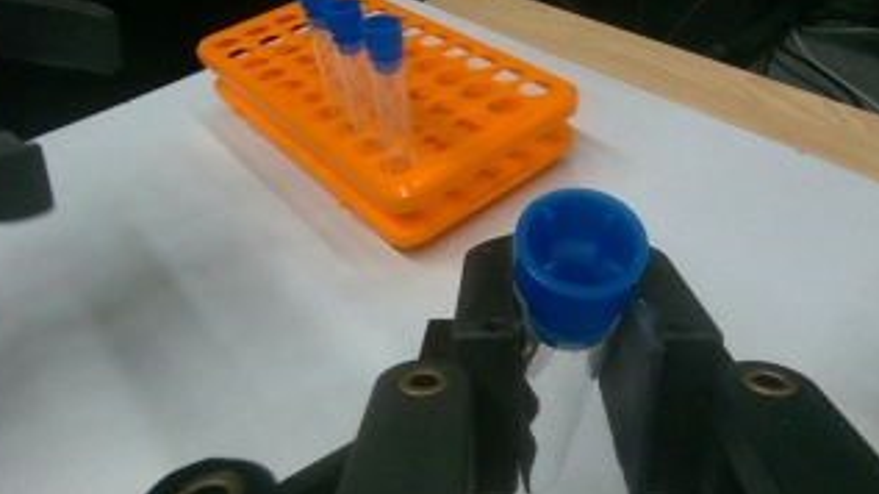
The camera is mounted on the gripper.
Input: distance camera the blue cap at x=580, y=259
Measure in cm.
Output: Relative to the camera, the blue cap at x=580, y=259 sits at a depth of 8.6 cm.
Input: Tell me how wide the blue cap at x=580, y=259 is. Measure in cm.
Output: Edge to edge, the blue cap at x=580, y=259 spans 1.7 cm.
